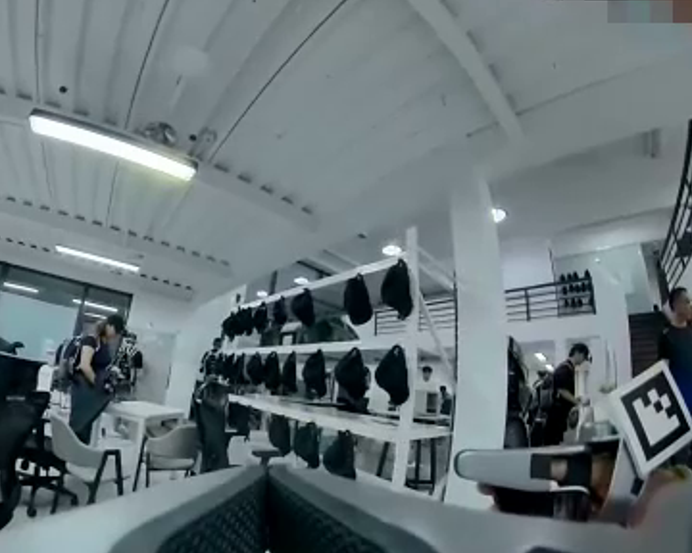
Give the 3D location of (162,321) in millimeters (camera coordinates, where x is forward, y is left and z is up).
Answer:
(4224, 3092, -708)

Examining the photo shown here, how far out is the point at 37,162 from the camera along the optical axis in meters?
1.747

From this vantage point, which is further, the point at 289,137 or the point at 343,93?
the point at 289,137

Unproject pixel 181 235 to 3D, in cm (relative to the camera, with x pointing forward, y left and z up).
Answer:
(332.5, 205.0, 59.8)

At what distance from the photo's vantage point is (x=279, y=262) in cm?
357.6

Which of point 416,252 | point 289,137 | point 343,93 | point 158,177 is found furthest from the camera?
point 158,177

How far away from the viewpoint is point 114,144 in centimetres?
144.1

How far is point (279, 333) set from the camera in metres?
2.300

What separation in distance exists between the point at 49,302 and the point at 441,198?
532.9 cm

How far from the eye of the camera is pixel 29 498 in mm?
788

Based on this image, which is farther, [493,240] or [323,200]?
[323,200]

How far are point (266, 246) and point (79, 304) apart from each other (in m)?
3.225

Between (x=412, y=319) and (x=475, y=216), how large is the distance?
93.6cm

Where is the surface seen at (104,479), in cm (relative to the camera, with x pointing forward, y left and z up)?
(102.5, 134.0, -116.9)

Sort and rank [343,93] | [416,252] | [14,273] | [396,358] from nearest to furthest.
[396,358]
[416,252]
[343,93]
[14,273]

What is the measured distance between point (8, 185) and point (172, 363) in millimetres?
3596

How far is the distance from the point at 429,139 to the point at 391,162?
1.153 ft

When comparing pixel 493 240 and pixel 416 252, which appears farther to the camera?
pixel 493 240

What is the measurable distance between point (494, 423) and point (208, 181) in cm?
257.1

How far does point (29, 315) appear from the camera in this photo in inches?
106.56

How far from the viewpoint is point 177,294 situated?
14.944 feet

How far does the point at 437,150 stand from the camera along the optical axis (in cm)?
221.2

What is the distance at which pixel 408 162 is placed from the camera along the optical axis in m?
2.341
